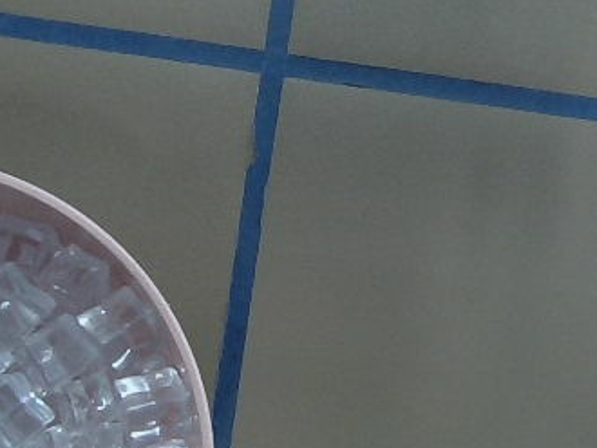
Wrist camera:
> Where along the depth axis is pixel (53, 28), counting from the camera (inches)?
14.6 inches.
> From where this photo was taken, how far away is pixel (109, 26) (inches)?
14.7 inches.
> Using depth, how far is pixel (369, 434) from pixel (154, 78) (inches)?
7.2 inches.
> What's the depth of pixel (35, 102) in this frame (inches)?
14.5 inches.
